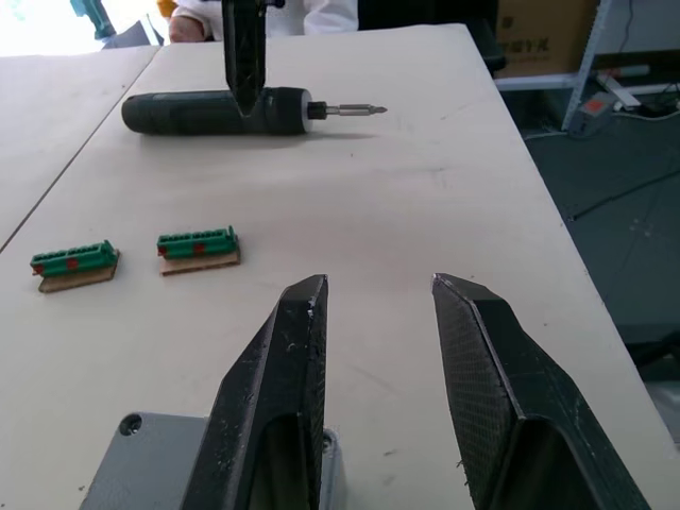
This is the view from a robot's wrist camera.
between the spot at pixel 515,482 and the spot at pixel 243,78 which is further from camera spot at pixel 243,78
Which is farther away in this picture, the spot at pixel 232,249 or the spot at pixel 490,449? spot at pixel 232,249
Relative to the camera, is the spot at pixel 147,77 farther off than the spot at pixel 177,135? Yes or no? yes
